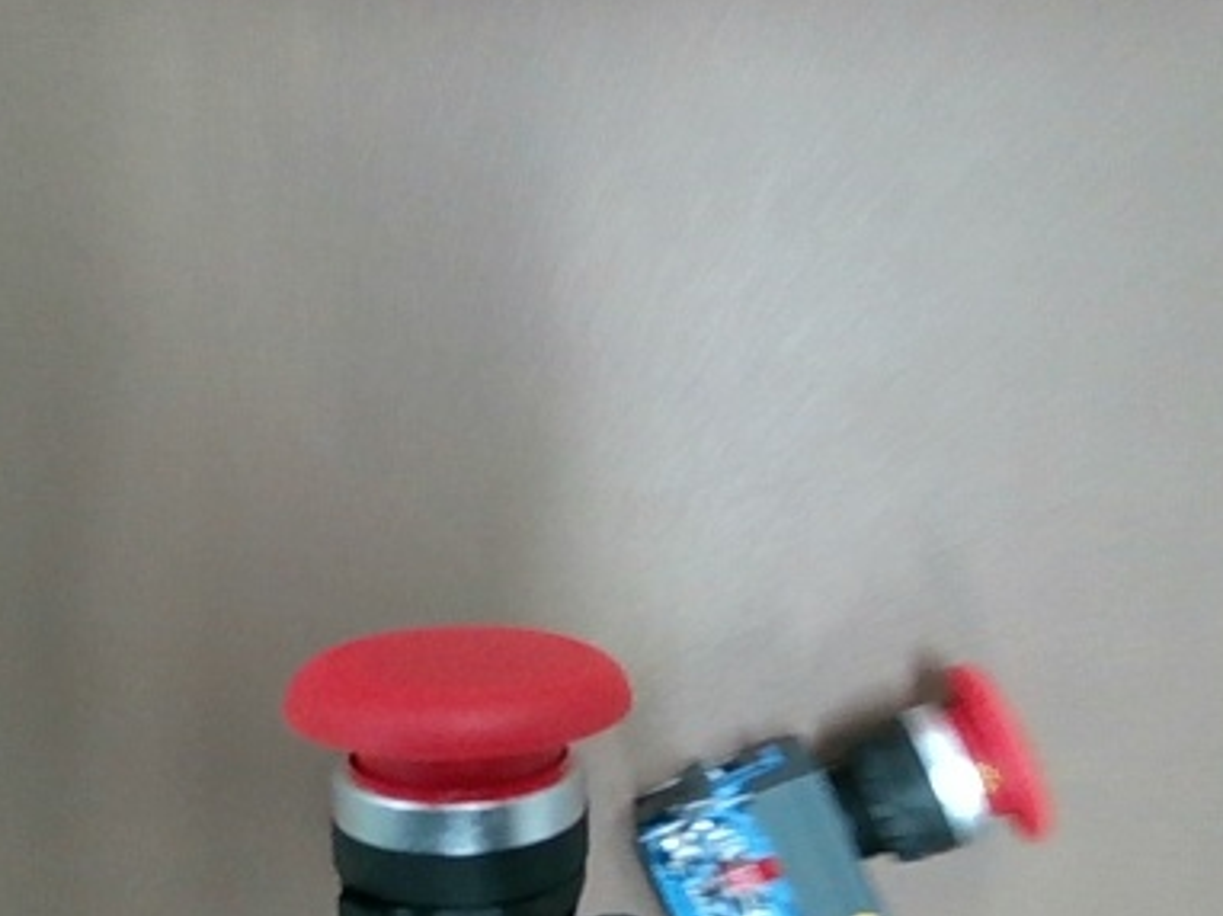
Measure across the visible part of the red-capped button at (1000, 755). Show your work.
Real span ≈ 3.5 cm
Edge pixels: (960, 667), (1038, 836)
Apparent span = √((1038 − 960)² + (836 − 667)²) = 186 px
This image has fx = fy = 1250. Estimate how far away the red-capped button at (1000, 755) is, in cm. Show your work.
Distance from the camera = focal length × real span ÷ apparent span = 1250 × 3.5 ÷ 186 = 23.5 cm
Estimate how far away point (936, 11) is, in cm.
24.6
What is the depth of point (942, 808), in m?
0.238
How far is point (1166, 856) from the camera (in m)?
0.268
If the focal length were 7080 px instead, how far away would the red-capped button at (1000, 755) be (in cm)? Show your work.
Distance from the camera = focal length × real span ÷ apparent span = 7080 × 3.5 ÷ 186 = 133.2 cm
